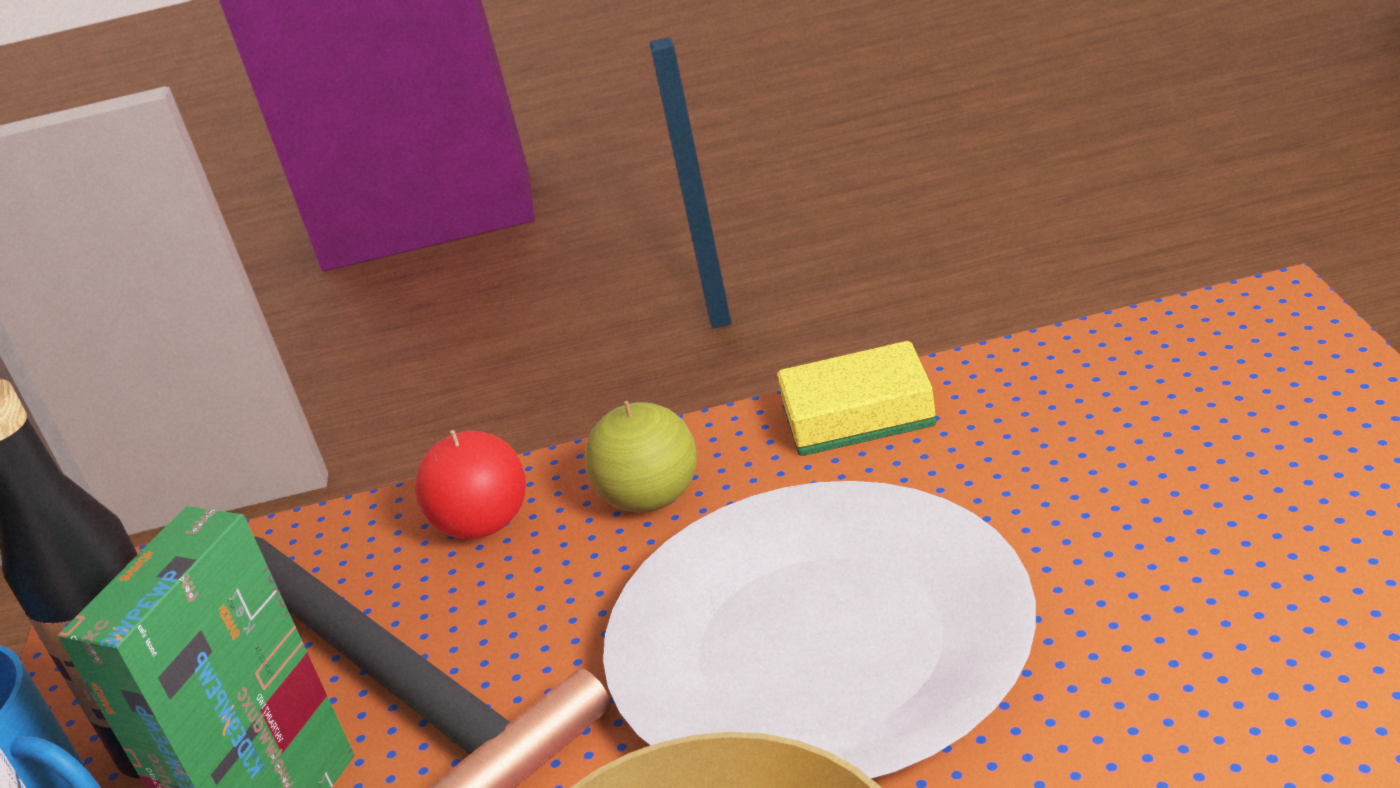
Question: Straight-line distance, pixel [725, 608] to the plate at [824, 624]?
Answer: 2.3 inches

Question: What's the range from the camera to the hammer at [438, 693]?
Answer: 30.9 inches

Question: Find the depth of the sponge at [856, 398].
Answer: 36.2 inches

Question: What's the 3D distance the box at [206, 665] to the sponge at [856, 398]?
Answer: 16.3 inches

